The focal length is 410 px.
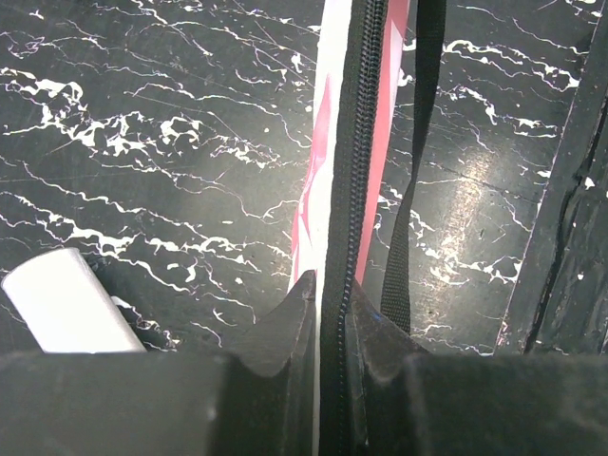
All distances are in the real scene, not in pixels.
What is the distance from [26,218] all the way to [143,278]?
0.14m

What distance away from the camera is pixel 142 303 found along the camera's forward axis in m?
0.42

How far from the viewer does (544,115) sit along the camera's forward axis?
411 millimetres

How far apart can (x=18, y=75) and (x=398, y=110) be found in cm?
40.3

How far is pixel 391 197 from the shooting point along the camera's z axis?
0.41m

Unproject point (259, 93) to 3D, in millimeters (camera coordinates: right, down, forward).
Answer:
(-45, -140, 435)

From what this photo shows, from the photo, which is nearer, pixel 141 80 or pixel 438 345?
pixel 438 345

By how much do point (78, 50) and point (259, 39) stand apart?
0.637ft

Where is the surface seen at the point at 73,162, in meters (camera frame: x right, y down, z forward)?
(-0.236, -0.067, 0.440)

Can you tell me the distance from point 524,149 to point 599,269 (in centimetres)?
14.2

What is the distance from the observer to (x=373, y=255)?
404mm

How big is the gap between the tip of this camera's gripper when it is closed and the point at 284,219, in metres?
0.27

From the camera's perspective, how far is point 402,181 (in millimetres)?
413

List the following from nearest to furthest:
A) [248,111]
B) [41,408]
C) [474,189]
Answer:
[41,408], [474,189], [248,111]

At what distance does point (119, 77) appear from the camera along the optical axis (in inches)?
17.66

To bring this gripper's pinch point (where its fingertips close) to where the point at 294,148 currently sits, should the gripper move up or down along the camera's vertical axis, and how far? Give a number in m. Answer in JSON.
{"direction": "up", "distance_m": 0.100}

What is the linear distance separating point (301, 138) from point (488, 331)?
0.27 metres

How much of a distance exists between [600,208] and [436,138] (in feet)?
0.60

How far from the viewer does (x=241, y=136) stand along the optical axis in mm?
431

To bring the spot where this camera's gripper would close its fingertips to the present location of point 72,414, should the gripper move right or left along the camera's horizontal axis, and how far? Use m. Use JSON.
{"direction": "left", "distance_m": 0.027}

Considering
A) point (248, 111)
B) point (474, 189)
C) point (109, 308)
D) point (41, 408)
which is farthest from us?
point (248, 111)

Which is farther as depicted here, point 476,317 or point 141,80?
point 141,80

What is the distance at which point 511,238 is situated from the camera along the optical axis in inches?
15.65

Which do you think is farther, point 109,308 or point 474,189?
point 474,189

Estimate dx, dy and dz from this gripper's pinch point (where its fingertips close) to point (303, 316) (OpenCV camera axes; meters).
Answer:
(-0.009, 0.003, -0.048)

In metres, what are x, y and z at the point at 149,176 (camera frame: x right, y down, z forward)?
(-0.156, -0.053, 0.433)

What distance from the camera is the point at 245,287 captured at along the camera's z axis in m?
0.41
